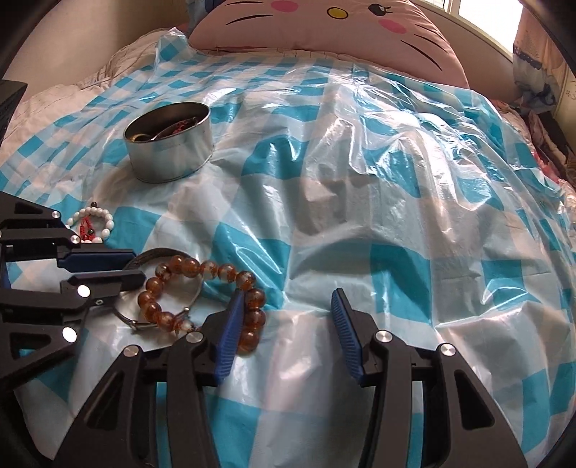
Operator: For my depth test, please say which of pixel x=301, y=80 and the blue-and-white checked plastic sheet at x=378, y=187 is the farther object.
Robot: Pixel x=301, y=80
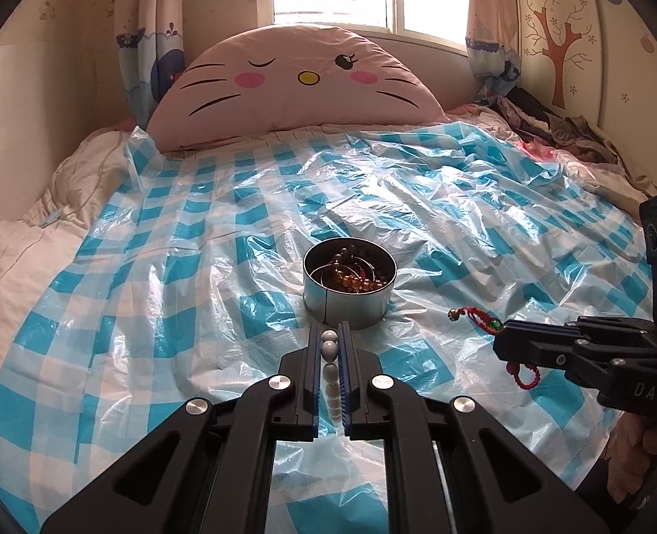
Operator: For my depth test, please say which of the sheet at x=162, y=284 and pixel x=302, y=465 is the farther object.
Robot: The sheet at x=162, y=284
